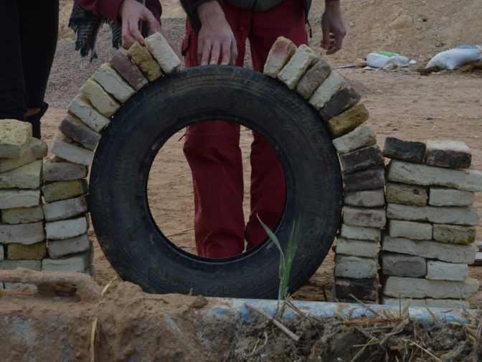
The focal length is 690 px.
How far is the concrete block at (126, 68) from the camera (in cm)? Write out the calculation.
Opposite edges: (114, 53), (141, 88)
Real size ≈ 17.9 cm
Size in the image = sqrt((141 - 114)^2 + (88 - 53)^2) = 44 px
Distance from the camera = focal length * real size / size in the image = 690 * 17.9 / 44 = 280.7 cm
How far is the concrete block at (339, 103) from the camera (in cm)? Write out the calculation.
Opposite edges: (322, 118), (355, 90)
Real size ≈ 17.6 cm
Size in the image = sqrt((355 - 322)^2 + (118 - 90)^2) = 43 px
Distance from the camera = focal length * real size / size in the image = 690 * 17.6 / 43 = 282.4 cm
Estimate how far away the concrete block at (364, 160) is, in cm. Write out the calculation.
Opposite edges: (340, 165), (381, 154)
Real size ≈ 17.4 cm
Size in the image = sqrt((381 - 340)^2 + (165 - 154)^2) = 42 px
Distance from the camera = focal length * real size / size in the image = 690 * 17.4 / 42 = 285.9 cm
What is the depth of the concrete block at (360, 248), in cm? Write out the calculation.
Opposite edges: (334, 246), (380, 250)
Real size ≈ 19.1 cm
Size in the image = sqrt((380 - 334)^2 + (250 - 246)^2) = 46 px
Distance from the camera = focal length * real size / size in the image = 690 * 19.1 / 46 = 286.5 cm
